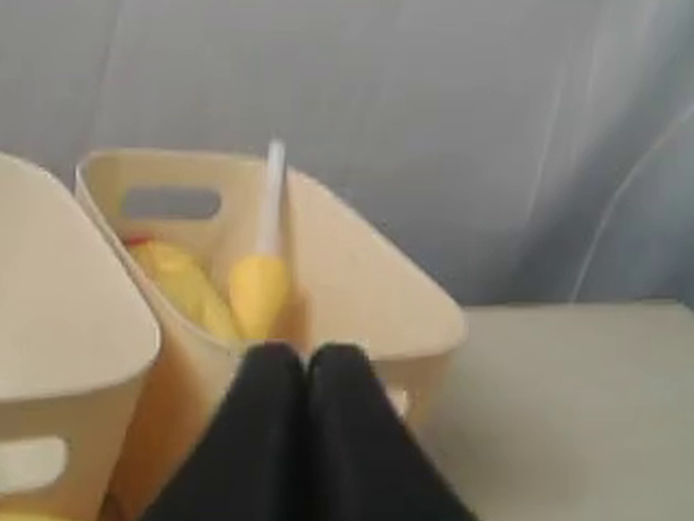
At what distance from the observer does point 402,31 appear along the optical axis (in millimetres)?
920

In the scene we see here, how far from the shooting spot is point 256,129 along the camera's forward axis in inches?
35.50

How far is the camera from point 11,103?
789 mm

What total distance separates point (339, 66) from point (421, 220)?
20.1cm

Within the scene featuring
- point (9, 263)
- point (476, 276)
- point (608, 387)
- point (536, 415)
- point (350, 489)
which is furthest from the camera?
point (476, 276)

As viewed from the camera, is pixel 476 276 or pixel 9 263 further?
pixel 476 276

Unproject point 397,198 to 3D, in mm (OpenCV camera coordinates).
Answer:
(48, -59, 1016)

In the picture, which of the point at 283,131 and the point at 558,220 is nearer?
the point at 283,131

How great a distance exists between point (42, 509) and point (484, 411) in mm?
417

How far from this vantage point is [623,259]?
1207mm

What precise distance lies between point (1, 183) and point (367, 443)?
57.0 cm

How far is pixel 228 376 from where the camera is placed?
1.672 ft

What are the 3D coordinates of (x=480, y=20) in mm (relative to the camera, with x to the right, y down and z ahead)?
(121, -216, 955)

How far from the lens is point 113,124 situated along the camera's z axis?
2.746 feet

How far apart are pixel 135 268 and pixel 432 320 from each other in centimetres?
17.8

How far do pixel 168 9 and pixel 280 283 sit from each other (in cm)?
25.5

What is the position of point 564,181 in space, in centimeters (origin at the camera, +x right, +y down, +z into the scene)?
(22.3, -8.2, 110.7)

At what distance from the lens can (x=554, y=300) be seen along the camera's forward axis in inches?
46.81

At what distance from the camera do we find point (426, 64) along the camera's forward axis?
0.951 meters

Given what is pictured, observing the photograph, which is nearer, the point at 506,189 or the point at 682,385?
the point at 682,385

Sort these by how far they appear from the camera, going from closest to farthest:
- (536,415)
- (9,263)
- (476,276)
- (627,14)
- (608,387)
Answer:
(9,263) → (536,415) → (608,387) → (627,14) → (476,276)

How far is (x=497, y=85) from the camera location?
1.003m

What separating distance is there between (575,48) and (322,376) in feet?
3.171
